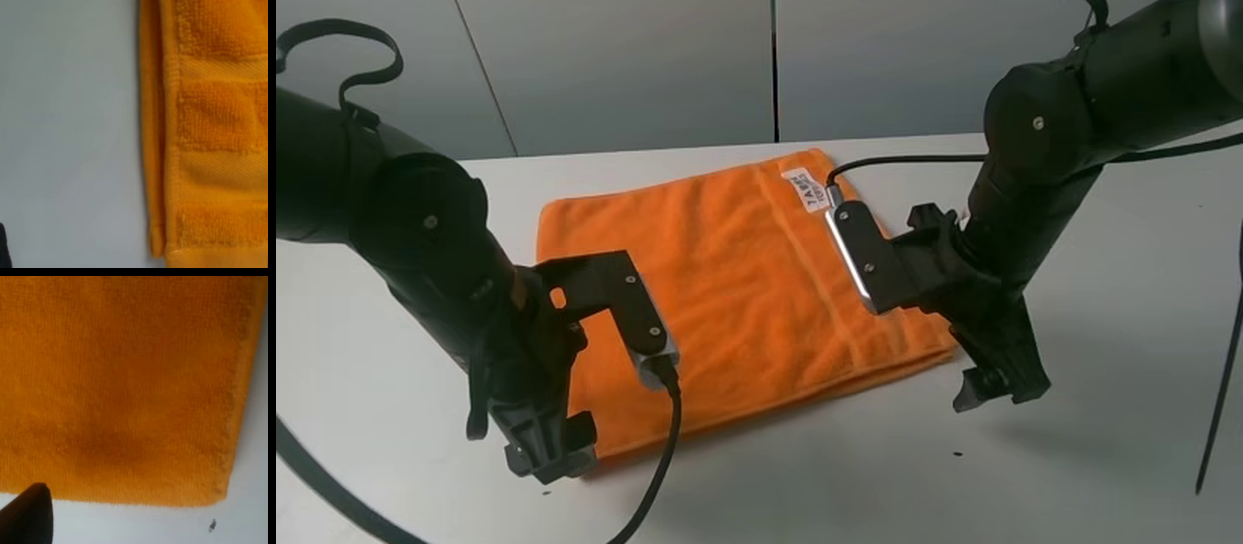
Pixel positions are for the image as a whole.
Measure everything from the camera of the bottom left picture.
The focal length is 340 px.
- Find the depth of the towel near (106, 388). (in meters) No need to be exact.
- About 0.14 m from the camera.
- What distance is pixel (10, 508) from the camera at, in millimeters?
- Roughly 92 mm from the viewpoint.
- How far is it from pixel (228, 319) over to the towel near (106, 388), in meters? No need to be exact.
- 0.05 m or so.
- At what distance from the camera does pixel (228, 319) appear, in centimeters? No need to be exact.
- I'd estimate 13 cm.
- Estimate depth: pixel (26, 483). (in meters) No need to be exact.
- Somewhere near 0.15 m.
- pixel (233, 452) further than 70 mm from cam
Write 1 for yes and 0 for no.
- 1
